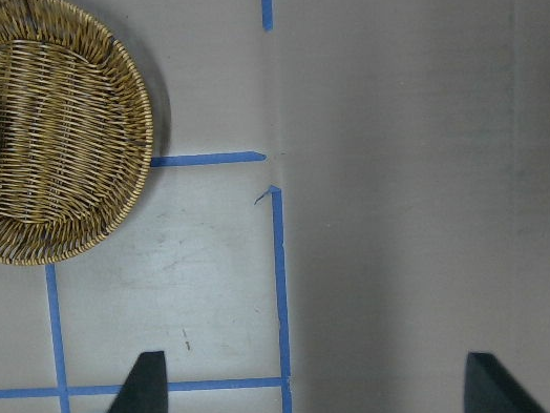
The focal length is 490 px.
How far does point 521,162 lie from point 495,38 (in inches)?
4.83

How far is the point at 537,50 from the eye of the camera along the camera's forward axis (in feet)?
1.54

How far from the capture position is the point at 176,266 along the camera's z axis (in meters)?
0.50

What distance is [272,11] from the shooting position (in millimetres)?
466

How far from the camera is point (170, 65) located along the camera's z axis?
0.47m

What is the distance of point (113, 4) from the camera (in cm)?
46.5

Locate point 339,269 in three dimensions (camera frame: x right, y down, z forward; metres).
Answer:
(0.066, 0.064, 0.501)

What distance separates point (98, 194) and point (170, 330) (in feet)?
0.52

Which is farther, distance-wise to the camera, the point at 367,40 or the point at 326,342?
the point at 326,342

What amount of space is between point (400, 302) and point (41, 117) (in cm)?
40.3

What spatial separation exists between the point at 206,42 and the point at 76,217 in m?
0.21

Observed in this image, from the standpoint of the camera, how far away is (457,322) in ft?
1.67

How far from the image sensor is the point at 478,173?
487mm

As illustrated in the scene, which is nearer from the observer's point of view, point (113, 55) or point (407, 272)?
point (113, 55)

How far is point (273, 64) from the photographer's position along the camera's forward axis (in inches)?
18.62

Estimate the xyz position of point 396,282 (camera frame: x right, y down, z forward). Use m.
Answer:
(0.124, 0.078, 0.503)

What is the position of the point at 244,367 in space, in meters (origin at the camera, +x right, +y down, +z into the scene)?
(-0.033, 0.169, 0.515)

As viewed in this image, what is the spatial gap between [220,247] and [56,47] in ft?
0.82

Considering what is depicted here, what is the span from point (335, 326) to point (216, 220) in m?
0.17

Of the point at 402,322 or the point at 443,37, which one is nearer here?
the point at 443,37

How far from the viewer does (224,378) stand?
0.52 m
